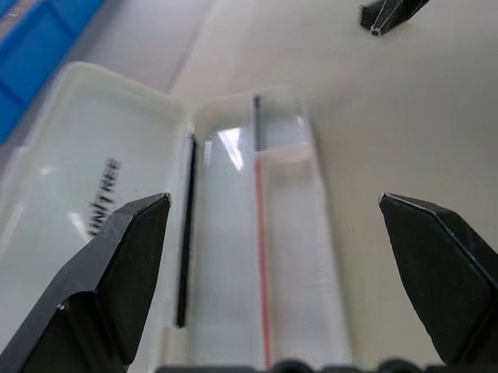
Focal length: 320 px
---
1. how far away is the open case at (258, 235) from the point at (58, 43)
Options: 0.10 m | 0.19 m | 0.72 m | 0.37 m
0.37 m
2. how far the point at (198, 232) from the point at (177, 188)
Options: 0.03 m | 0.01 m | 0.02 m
0.03 m
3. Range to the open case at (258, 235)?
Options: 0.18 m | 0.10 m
0.18 m
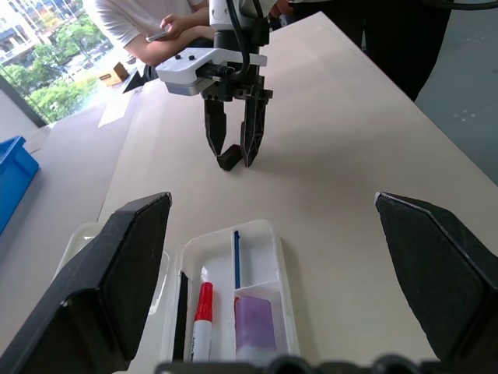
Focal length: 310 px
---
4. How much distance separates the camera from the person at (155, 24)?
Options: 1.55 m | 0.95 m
0.95 m
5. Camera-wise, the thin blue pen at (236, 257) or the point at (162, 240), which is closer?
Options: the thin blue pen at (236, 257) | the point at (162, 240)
the point at (162, 240)
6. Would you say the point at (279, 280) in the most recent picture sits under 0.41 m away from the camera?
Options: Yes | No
Yes
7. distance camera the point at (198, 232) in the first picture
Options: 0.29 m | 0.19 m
0.19 m
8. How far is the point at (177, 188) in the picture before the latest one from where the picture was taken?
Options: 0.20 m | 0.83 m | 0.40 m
0.20 m
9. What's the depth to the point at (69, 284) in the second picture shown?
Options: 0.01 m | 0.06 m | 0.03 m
0.06 m
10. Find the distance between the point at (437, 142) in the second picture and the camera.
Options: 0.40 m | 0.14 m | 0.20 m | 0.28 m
0.28 m
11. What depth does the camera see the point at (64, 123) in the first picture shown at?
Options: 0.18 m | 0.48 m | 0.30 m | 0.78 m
0.18 m
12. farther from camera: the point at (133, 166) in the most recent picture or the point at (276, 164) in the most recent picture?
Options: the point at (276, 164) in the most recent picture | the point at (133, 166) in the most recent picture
the point at (133, 166) in the most recent picture
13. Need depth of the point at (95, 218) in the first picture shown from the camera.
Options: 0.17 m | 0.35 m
0.17 m
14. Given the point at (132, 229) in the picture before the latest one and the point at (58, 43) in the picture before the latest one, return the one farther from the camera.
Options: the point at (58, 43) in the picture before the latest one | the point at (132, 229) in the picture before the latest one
the point at (58, 43) in the picture before the latest one
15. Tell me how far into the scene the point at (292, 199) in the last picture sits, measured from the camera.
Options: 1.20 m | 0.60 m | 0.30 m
0.30 m
